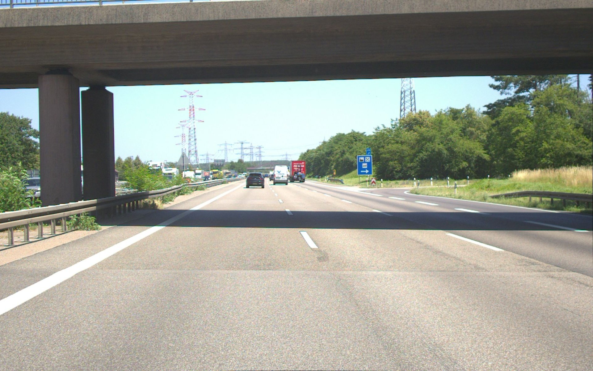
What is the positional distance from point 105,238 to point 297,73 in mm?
15040

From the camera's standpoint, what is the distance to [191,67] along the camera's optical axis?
106 feet

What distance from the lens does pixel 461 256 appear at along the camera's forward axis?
20343 mm

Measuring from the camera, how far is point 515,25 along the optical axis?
29.5m

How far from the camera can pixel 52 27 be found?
94.8ft

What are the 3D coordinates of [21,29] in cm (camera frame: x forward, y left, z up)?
(2951, 762, 420)

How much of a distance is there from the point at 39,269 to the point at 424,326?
781cm

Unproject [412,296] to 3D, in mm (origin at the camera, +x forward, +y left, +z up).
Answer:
(13544, -1508, -1451)

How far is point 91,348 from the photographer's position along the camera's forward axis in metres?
9.32

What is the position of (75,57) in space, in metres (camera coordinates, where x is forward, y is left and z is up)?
(30.81, 6.38, 3.58)

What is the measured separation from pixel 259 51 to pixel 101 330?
20.7m

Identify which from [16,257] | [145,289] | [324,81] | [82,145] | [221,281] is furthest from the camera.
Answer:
[324,81]

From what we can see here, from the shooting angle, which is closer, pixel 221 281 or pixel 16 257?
pixel 221 281

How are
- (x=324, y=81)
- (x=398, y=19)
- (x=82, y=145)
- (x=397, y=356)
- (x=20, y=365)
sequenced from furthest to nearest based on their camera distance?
(x=324, y=81)
(x=82, y=145)
(x=398, y=19)
(x=397, y=356)
(x=20, y=365)

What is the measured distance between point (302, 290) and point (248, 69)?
2466 cm

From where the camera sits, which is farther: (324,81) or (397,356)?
(324,81)

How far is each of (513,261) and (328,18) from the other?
10991 millimetres

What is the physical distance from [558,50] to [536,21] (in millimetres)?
1148

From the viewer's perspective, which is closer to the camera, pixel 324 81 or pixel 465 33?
pixel 465 33

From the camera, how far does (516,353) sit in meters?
9.04

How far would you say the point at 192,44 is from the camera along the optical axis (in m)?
30.5

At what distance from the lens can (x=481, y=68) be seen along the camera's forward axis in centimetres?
3722

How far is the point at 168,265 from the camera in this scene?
17.7m
